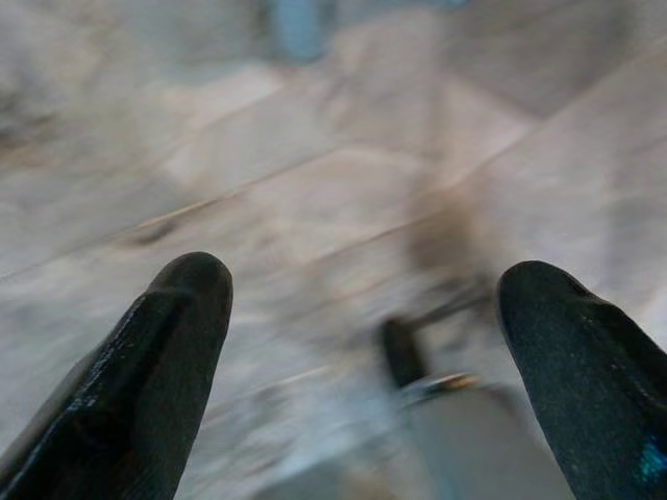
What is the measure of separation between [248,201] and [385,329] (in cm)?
31.5

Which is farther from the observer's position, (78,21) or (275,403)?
(78,21)

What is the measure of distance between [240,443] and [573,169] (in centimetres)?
76.2

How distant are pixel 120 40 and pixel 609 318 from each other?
97.1 cm

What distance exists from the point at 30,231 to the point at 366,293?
647mm

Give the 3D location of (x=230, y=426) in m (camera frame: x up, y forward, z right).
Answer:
(-0.289, 0.691, -0.172)

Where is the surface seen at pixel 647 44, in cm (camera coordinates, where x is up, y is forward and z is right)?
(39.6, 80.3, 59.7)

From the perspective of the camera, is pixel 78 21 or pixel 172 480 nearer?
pixel 172 480

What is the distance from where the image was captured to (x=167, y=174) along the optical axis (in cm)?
77.7

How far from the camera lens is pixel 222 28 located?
0.801 meters

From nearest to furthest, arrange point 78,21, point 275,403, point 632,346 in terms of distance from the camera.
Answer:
point 632,346, point 275,403, point 78,21

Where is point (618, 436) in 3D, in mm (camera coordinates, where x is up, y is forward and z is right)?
(-28, 62, 42)

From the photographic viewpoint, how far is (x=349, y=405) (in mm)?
679

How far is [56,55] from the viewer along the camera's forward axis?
81.9 centimetres

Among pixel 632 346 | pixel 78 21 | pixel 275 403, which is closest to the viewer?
pixel 632 346

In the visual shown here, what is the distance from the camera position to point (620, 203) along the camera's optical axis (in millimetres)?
769

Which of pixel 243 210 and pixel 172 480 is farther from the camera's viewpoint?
pixel 243 210

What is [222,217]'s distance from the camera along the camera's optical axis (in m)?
0.732

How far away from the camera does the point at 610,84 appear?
799mm

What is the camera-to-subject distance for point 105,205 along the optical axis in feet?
2.584

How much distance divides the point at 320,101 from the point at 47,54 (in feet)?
1.820

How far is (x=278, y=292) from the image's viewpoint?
0.697m

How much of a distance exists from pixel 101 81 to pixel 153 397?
0.929 meters
